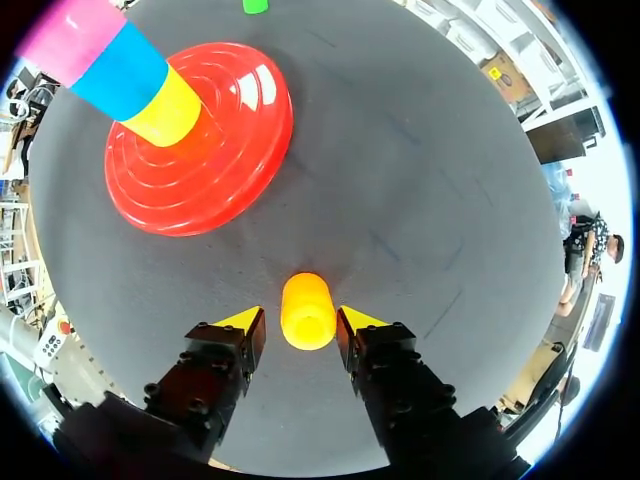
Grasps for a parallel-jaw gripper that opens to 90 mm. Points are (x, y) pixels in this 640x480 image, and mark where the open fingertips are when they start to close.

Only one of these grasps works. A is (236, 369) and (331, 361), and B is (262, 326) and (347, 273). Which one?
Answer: B

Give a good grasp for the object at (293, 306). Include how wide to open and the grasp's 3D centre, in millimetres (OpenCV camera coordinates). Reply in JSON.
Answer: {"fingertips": [[265, 306], [345, 300]], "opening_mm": 49, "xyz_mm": [-1, 42, 122]}

